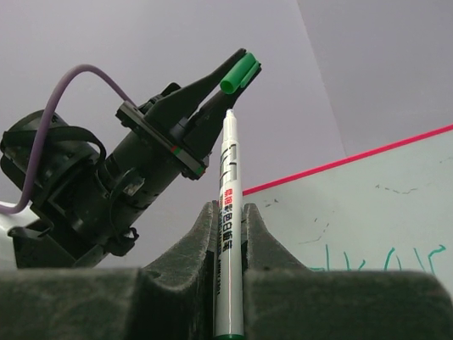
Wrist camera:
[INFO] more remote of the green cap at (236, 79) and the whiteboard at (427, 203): whiteboard
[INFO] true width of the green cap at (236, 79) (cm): 1.5
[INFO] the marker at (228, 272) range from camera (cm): 10.5
